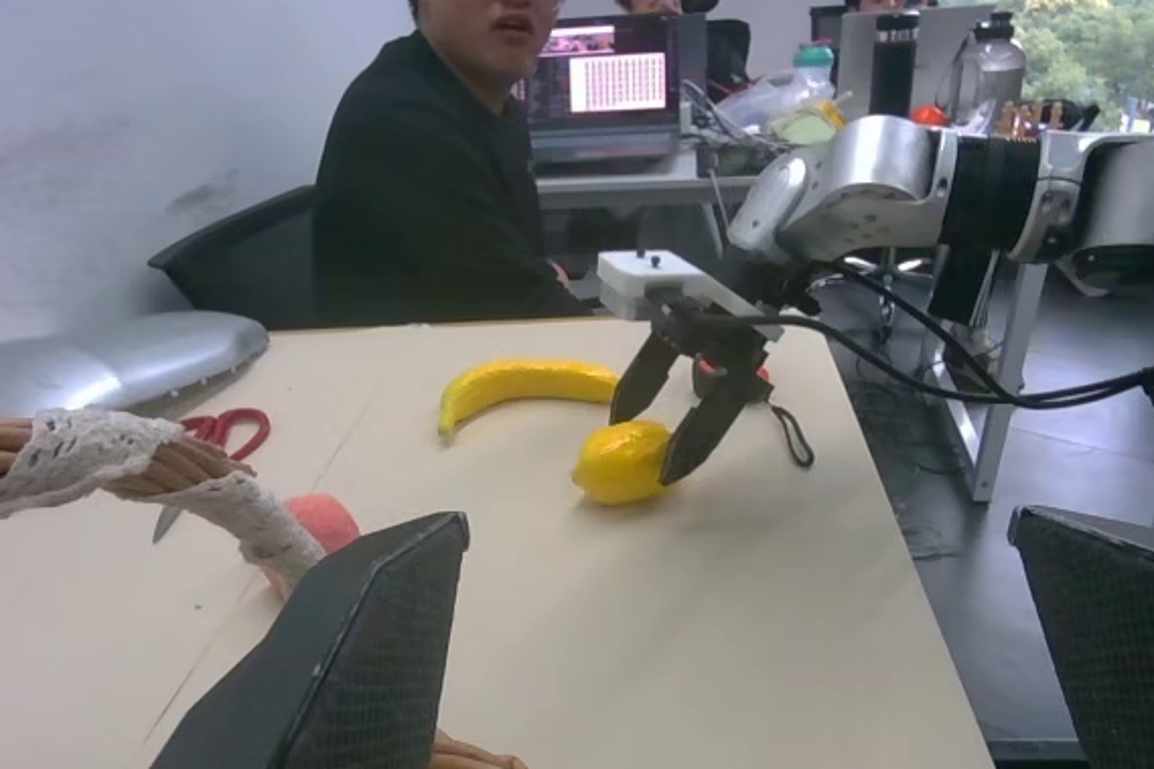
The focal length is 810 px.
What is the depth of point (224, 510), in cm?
17.1
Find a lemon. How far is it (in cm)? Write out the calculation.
Pixel: (619, 463)
Opposite edges: (616, 503), (625, 423)
Size in pixels = √((625 − 616)² + (503 − 423)²) = 81 px
True size ≈ 5.0 cm
Distance from the camera = focal length × true size / size in pixels = 810 × 5.0 / 81 = 50.0 cm
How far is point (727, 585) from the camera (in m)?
0.445
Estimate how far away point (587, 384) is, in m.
0.631
